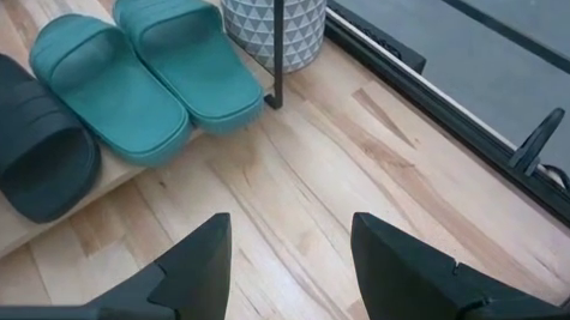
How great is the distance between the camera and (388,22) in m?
1.92

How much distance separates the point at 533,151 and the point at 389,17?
5.571ft

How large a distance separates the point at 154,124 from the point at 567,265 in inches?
16.22

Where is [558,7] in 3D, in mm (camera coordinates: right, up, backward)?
(1315, 736, -1970)

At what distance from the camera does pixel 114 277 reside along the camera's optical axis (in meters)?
0.36

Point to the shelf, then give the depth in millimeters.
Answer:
(3, 230), 342 millimeters

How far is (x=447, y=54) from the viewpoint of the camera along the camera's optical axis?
1.79 m

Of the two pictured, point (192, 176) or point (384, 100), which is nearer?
point (192, 176)

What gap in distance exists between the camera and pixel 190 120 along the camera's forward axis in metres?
0.38

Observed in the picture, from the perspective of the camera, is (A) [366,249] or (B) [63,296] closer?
(A) [366,249]

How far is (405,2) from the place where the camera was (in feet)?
6.58

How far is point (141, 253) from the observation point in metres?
0.38

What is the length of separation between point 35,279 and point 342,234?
0.30 meters

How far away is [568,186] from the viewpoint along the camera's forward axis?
39.1 cm

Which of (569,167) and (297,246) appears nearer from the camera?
(297,246)

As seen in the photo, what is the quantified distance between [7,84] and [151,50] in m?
0.15

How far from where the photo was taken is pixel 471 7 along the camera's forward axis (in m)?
1.98

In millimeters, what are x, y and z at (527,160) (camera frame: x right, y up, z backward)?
(245, 0, -413)
